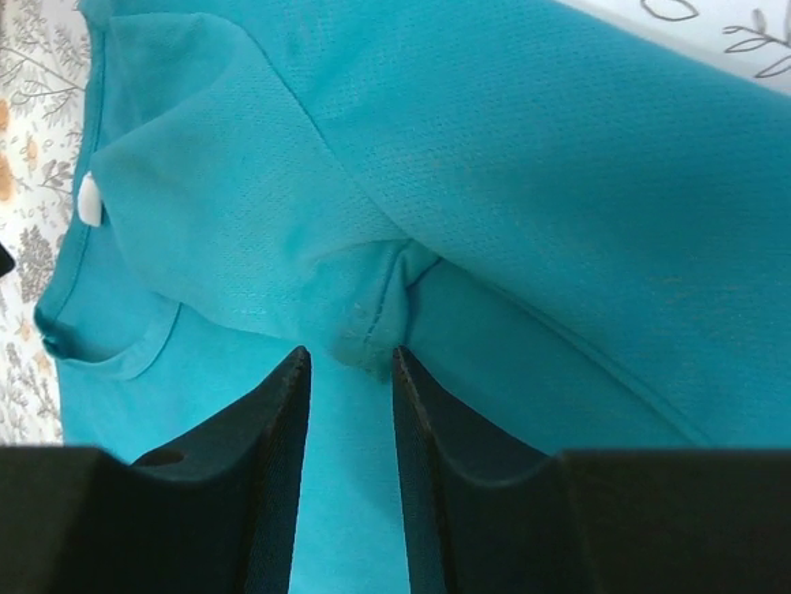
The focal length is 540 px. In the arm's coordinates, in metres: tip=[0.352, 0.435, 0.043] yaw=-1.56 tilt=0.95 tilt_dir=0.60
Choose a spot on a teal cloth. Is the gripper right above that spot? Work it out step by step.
Teal cloth: pixel (349, 157)
Where the gripper would land: (378, 349)
Offset right in the image ≈ 0.000 m
Offset up in the image ≈ 0.055 m
Image right, in the arm's axes = (cos(yaw), sin(yaw)) = (cos(-1.56), sin(-1.56)) = (0.011, -1.000)
Image up, in the arm's axes = (-sin(yaw), cos(yaw)) = (1.000, 0.011)
Move = offset right × image right + offset up × image up = 0.000 × (0.011, -1.000) + 0.055 × (1.000, 0.011) = (0.055, 0.001) m
Goal = tip + move = (0.352, 0.435) + (0.055, 0.001) = (0.407, 0.436) m
Length of the move = √(0.055² + 0.001²) = 0.055 m
Lined up (within 0.02 m)? 0.055 ≥ 0.02, so no
